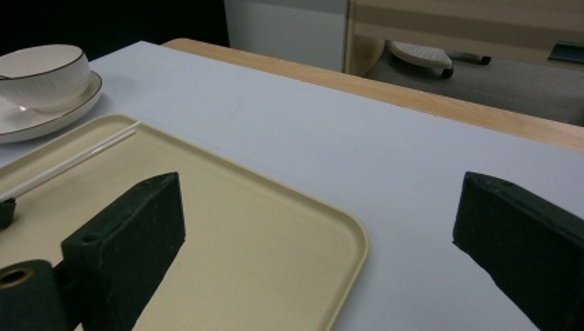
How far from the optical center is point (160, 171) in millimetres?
320

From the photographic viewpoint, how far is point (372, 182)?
30.0 centimetres

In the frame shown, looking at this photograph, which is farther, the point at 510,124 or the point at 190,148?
the point at 510,124

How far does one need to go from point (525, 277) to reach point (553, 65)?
4.564 feet

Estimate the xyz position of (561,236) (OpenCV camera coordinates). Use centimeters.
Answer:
(5.7, 1.5, 6.3)

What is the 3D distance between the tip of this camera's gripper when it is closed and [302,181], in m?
0.192

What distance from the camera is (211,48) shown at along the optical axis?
2.039 ft

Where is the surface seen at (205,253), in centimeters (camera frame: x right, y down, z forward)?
(-7.0, 7.2, 24.5)

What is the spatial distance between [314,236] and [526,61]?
131.4cm

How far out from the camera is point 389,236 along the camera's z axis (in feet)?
0.826

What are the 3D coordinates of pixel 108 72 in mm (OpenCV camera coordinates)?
(-322, -163, 521)

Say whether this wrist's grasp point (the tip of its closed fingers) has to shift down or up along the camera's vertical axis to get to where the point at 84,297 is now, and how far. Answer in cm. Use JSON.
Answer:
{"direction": "down", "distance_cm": 1.9}

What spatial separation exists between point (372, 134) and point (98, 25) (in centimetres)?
116.6

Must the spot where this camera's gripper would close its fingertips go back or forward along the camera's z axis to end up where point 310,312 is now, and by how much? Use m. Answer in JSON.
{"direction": "forward", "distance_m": 0.094}

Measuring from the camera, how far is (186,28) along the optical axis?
4.538 ft

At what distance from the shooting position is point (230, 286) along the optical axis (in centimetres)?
22.3

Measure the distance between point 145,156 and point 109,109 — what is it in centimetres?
14.4

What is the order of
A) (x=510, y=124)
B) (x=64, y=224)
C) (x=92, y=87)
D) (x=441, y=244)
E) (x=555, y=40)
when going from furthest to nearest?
(x=555, y=40)
(x=92, y=87)
(x=510, y=124)
(x=64, y=224)
(x=441, y=244)

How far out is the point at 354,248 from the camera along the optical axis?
24.2 centimetres

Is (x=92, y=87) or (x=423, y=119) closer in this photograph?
(x=423, y=119)

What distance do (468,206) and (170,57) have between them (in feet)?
1.938

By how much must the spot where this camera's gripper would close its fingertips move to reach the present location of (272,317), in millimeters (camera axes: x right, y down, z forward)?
(-22, 98, 92)

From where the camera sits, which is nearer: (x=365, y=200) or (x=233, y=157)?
(x=365, y=200)

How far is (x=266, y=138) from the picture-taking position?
360mm

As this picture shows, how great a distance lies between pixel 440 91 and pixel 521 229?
1698 millimetres

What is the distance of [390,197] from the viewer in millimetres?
284

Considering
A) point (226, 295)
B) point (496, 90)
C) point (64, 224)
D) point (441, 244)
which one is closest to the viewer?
point (226, 295)
